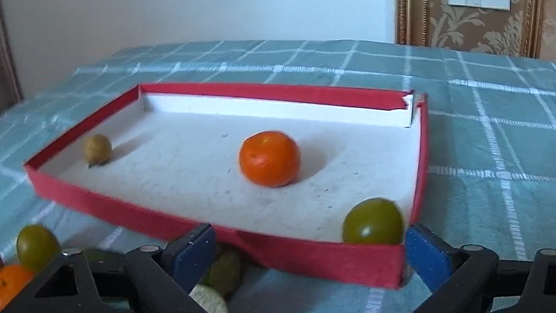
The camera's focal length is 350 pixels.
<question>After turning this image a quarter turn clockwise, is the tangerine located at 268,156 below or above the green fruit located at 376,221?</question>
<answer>above</answer>
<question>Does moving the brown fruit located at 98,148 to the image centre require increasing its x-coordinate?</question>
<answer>yes</answer>
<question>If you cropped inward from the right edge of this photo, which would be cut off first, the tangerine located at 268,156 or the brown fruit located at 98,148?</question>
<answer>the tangerine</answer>
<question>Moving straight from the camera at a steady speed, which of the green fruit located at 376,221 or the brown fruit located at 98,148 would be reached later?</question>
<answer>the brown fruit</answer>
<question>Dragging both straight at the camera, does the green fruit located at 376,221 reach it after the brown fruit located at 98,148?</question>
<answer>no</answer>
